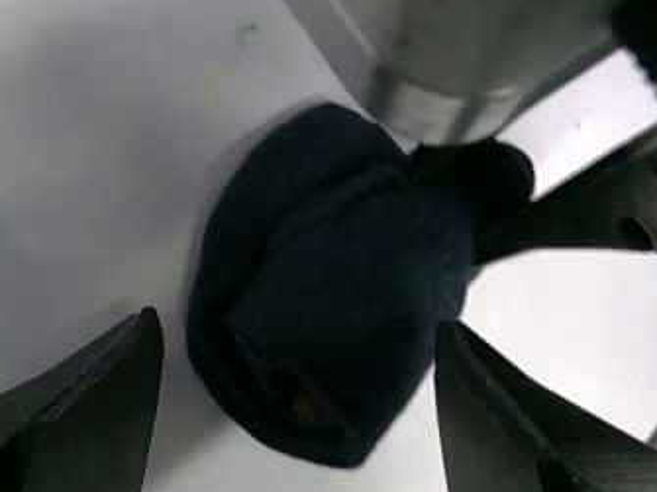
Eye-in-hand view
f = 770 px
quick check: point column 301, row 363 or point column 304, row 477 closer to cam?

I'd say point column 301, row 363.

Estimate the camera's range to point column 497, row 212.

It's 179 mm away.

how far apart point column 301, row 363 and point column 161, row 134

Close to 59 mm.

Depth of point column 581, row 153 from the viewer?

Roughly 277 mm.

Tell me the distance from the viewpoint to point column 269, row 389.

I'd estimate 169 mm.

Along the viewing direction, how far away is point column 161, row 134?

Its depth is about 170 mm.

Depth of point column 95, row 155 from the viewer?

It's 160 mm away.

